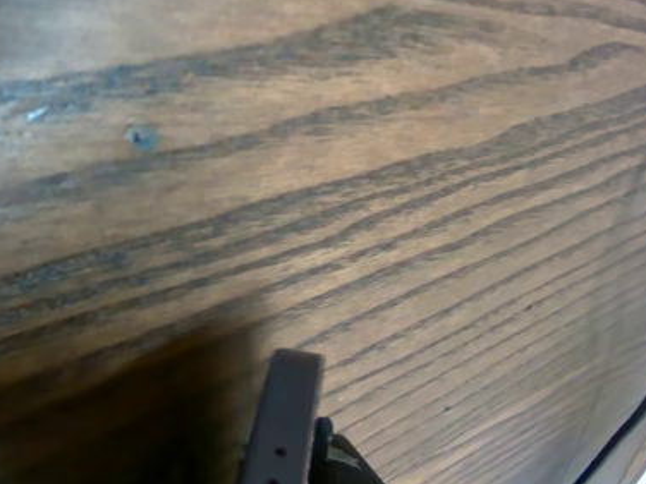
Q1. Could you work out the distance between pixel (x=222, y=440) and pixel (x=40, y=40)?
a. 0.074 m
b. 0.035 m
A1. a.

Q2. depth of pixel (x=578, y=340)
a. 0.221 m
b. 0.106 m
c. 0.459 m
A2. a.

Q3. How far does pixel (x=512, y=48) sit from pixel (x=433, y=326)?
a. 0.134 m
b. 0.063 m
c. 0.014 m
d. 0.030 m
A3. b.

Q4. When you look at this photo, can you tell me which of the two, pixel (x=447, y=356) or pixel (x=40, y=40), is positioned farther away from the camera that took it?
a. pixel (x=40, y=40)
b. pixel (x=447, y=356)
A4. b.

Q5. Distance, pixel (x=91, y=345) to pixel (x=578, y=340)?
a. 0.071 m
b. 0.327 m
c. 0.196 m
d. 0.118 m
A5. c.

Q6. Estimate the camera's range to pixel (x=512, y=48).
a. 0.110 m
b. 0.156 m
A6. a.

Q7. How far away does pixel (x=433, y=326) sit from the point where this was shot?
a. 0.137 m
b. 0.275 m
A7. a.

